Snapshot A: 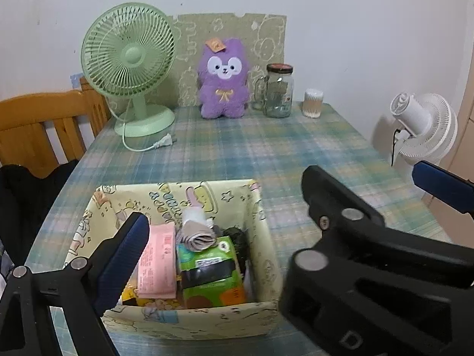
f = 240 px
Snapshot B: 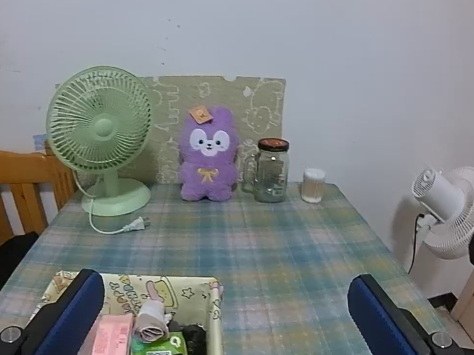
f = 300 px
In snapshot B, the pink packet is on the left.
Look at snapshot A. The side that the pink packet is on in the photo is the left.
